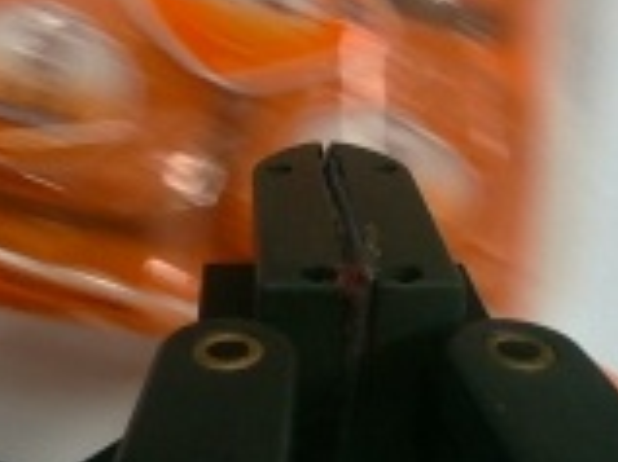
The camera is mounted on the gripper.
Prompt: Which is at a greater distance from the camera, the spot at pixel (340, 452) or the blurred orange packet at (200, 33)? Answer in a sentence.
Response: It would be the blurred orange packet at (200, 33).

Prompt: Depth check: which is nearer the camera, the spot at pixel (359, 456) or the spot at pixel (141, 168)? Answer in a sentence.
Response: The nearer one is the spot at pixel (359, 456).

Prompt: What's the depth of the spot at pixel (60, 71) in this frame, in meters? Roughly is fine. Answer in a sentence.
Response: That's 0.16 metres.

